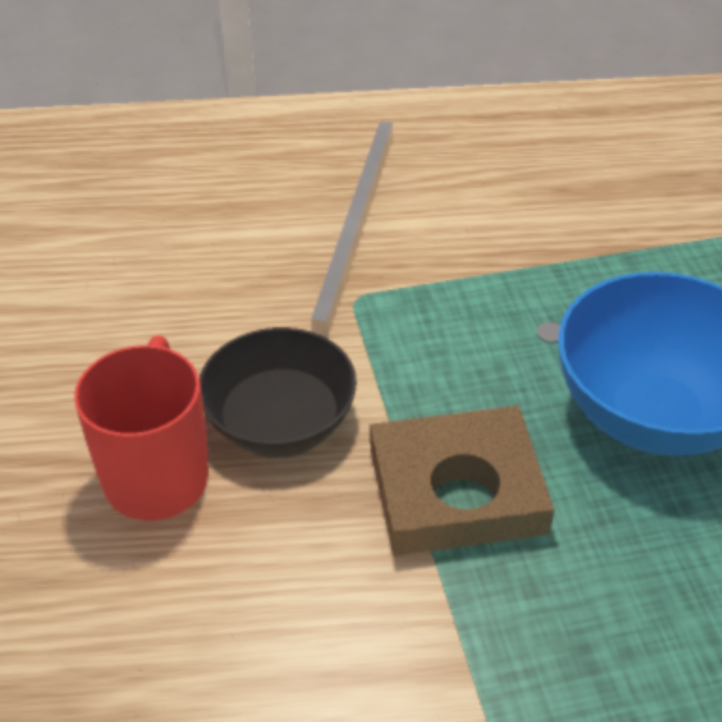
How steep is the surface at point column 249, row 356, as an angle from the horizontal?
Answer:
65 deg.
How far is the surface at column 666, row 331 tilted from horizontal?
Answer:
52 deg.
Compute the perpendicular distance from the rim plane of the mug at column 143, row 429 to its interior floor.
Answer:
7.4 cm.
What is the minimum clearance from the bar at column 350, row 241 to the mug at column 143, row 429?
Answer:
10.8 cm.
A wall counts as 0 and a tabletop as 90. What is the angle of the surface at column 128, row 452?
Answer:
1 deg.
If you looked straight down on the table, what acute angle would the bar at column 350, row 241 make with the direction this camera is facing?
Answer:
12 deg.
